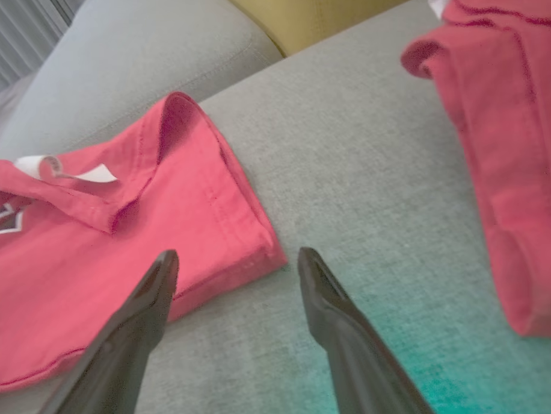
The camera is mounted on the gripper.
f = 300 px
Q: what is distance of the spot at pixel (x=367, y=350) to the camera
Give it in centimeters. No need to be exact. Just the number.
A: 7
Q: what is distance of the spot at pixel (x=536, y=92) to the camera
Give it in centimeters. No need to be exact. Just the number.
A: 9
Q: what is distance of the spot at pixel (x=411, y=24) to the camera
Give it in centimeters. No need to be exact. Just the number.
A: 24
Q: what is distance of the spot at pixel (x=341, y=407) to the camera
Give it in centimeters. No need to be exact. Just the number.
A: 7
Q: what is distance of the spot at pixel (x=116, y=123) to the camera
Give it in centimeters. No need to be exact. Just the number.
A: 41
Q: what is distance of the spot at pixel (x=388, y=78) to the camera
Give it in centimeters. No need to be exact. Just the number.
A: 19
